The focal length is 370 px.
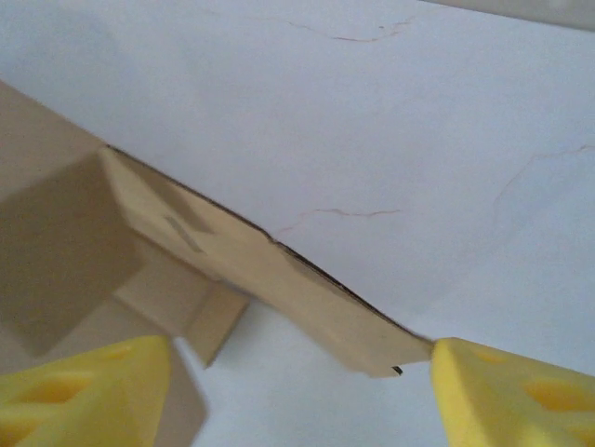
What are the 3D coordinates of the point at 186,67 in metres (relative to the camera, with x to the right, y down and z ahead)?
(-0.101, -0.143, 0.335)

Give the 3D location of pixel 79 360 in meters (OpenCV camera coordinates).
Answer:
(-0.045, 0.029, 0.076)

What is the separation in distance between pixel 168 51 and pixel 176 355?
0.274m

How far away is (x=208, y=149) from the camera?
11.75 inches

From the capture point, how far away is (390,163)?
0.916 ft

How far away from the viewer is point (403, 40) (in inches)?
12.72

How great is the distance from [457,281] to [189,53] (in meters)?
0.304

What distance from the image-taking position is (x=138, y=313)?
253 mm

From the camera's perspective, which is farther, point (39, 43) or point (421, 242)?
point (39, 43)

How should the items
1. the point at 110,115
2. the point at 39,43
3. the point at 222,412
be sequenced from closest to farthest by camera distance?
the point at 222,412 < the point at 110,115 < the point at 39,43

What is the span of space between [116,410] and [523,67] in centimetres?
36.3

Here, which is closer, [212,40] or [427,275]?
[427,275]

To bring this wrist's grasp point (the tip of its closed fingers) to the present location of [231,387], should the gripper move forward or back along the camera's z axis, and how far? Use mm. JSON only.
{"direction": "forward", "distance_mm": 136}

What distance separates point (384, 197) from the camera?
0.882ft

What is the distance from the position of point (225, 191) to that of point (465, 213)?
0.583ft

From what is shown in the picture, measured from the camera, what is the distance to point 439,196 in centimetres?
26.6

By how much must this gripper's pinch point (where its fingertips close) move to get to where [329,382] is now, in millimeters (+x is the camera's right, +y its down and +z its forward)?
(20, 65, 133)

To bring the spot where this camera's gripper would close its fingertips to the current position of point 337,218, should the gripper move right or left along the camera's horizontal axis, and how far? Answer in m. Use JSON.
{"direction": "right", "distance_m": 0.029}

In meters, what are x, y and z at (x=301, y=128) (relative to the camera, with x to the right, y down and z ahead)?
(0.005, -0.078, 0.298)

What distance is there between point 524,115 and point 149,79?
32.2 centimetres

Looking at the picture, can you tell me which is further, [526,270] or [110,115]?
[110,115]

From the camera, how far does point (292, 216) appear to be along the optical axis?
0.270 meters

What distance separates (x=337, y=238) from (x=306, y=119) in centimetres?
10.7

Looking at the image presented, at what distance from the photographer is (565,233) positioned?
0.247 meters

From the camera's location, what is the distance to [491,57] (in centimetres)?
30.8

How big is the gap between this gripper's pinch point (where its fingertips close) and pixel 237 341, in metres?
0.158

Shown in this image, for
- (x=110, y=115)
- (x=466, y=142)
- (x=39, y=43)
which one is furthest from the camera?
(x=39, y=43)
